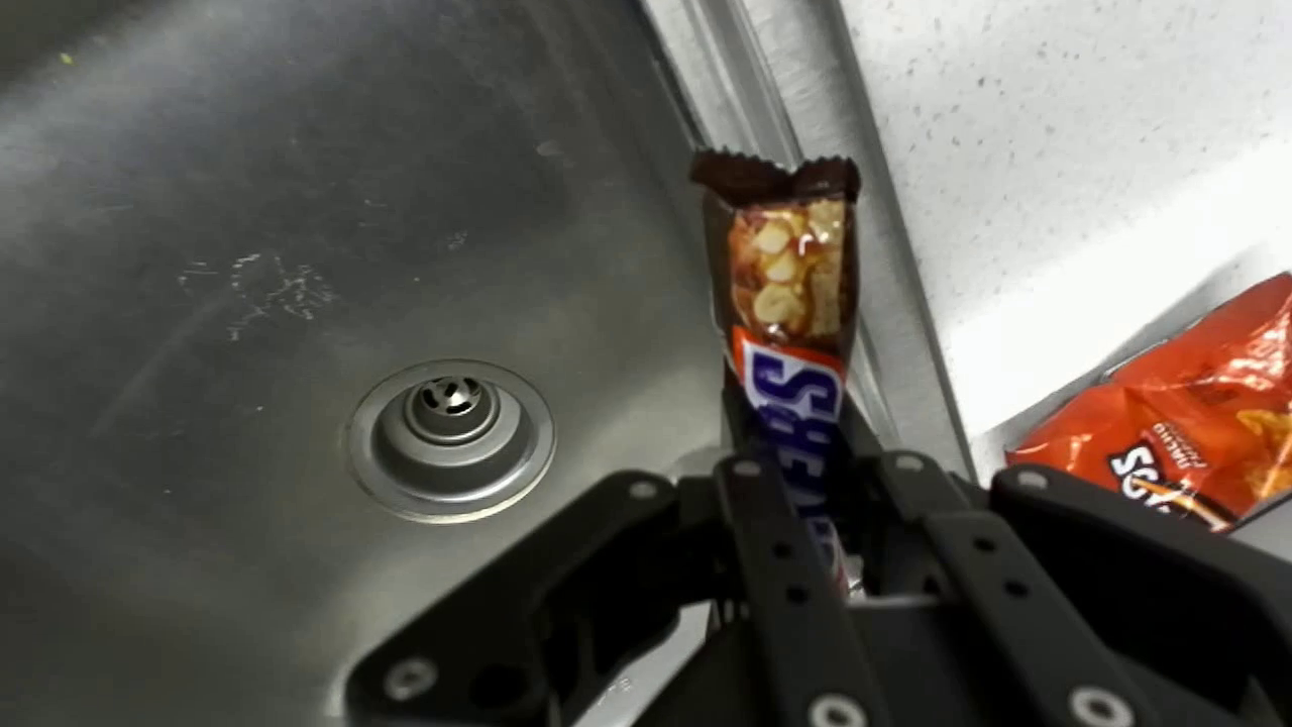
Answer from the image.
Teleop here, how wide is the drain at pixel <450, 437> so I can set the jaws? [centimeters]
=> 11.4
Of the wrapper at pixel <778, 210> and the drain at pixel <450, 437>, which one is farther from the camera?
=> drain
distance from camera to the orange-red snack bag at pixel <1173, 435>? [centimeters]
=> 32.2
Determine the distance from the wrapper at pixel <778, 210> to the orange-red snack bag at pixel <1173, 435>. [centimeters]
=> 28.6
